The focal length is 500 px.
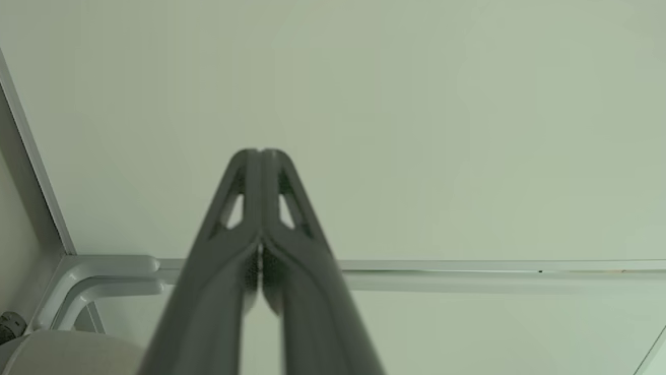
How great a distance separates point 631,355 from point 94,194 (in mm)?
1095

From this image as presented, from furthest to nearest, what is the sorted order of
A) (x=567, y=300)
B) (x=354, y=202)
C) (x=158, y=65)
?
(x=567, y=300)
(x=354, y=202)
(x=158, y=65)

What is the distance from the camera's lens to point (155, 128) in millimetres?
731

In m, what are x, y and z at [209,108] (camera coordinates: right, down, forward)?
(-0.180, -0.118, 0.715)

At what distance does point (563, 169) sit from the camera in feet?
2.661

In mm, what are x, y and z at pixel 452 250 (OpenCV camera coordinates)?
(206, 107, 936)

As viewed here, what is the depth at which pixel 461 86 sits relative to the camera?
712 millimetres

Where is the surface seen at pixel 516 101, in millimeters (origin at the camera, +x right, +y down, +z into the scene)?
(252, -122, 730)

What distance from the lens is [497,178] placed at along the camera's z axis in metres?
0.824

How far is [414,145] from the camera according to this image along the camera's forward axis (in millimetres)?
778

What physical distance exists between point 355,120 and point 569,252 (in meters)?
0.467

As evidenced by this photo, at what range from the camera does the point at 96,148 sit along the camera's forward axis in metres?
0.746

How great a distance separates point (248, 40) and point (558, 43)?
399mm

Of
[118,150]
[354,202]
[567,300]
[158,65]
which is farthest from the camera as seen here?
[567,300]

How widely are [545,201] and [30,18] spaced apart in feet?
2.705

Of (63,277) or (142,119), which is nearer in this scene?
(142,119)

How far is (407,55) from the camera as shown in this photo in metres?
0.677

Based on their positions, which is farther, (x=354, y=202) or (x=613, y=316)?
(x=613, y=316)

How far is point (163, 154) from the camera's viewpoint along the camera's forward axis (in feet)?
2.505

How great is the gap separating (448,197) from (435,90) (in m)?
0.205

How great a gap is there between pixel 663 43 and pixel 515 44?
181 mm

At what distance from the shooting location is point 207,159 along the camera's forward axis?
775 mm
